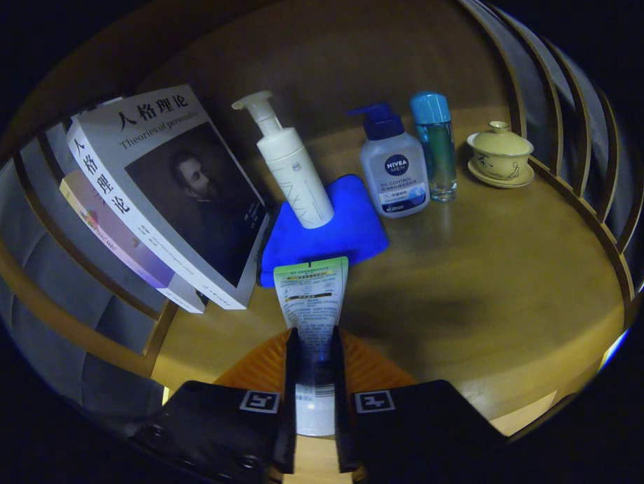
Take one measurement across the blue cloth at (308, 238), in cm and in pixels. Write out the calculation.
True span ≈ 13.3 cm
Endpoints: (261, 260), (374, 209)
Span in pixels = √((374 - 261)² + (260 - 209)²) = 124 px
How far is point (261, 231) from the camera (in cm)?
28.2
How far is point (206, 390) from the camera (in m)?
0.061
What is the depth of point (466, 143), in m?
0.251
